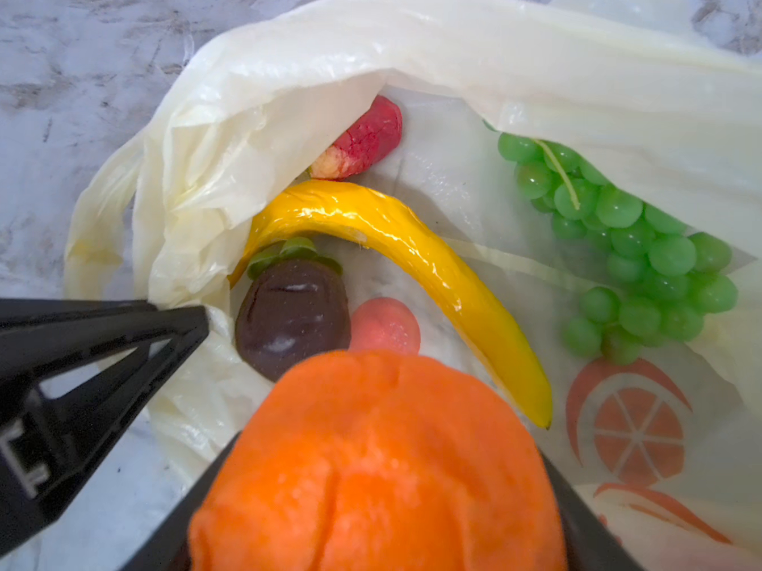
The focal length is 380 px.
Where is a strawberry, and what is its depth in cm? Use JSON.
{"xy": [363, 145], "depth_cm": 21.7}
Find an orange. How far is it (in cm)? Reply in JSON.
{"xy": [382, 471], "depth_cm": 5.8}
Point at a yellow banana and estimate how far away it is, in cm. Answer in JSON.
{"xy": [348, 211], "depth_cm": 20.7}
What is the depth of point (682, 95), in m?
0.10
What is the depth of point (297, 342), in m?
0.17
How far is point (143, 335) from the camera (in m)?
0.15
